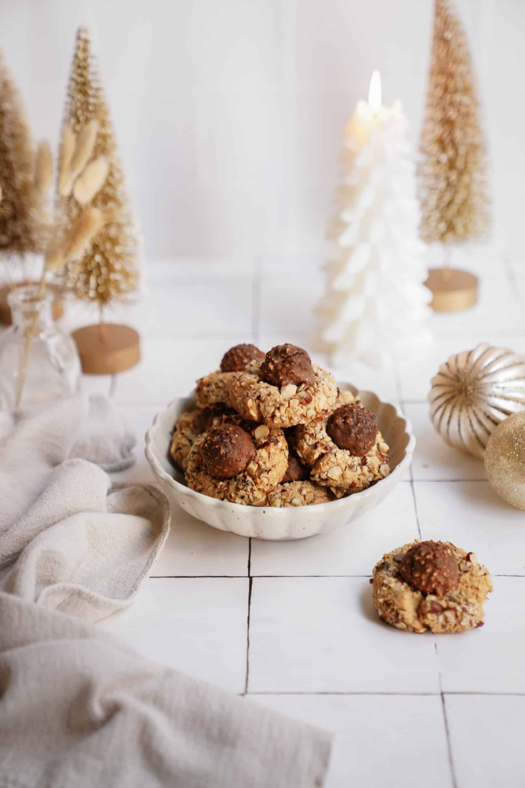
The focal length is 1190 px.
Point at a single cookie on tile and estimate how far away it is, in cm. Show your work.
Location: (431, 588)
Edges: (371, 581), (487, 593)
Span in the image = sqrt((487 - 371)^2 + (593 - 581)^2) = 117 px
Actual span ≈ 5.7 cm
Depth = focal length * actual span / span in the image = 1190 * 5.7 / 117 = 58.0 cm
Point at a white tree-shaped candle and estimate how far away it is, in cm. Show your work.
Location: (375, 242)
Edges: (370, 362), (377, 72)
Span in the image = sqrt((377 - 370)^2 + (362 - 72)^2) = 290 px
Actual span ≈ 19.7 cm
Depth = focal length * actual span / span in the image = 1190 * 19.7 / 290 = 80.8 cm
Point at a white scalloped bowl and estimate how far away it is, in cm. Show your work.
Location: (283, 515)
Edges: (162, 487), (405, 473)
Span in the image = sqrt((405 - 162)^2 + (487 - 473)^2) = 243 px
Actual span ≈ 12.5 cm
Depth = focal length * actual span / span in the image = 1190 * 12.5 / 243 = 61.2 cm
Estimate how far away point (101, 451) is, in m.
0.71
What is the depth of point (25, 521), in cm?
62.1
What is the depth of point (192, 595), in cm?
61.5
